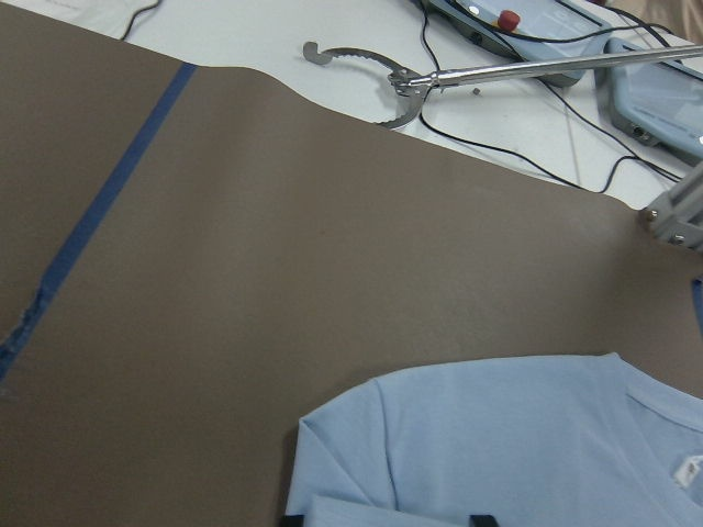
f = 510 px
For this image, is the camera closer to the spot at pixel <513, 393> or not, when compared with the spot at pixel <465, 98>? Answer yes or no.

yes

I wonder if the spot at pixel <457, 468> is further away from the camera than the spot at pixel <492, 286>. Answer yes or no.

no

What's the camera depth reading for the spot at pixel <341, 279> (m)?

approximately 0.292 m

